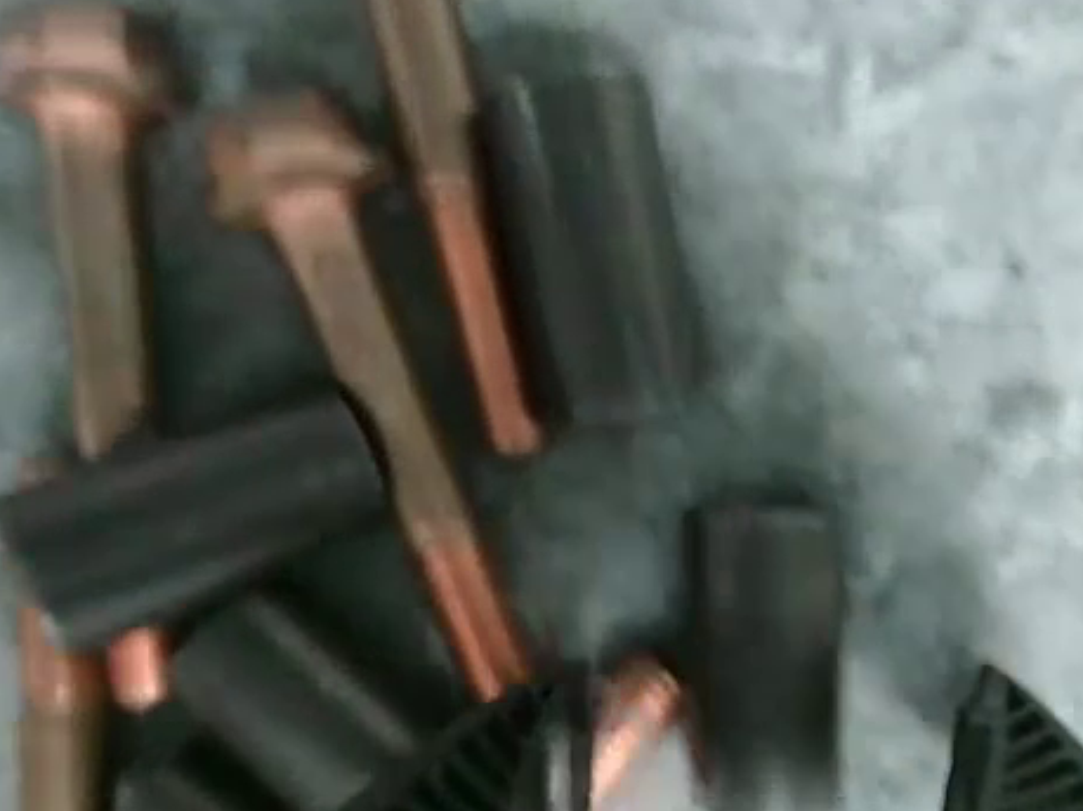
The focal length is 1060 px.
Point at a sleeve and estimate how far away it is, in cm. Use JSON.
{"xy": [763, 614], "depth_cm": 11.4}
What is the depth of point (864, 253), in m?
0.120
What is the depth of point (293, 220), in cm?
11.0
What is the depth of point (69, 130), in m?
0.110
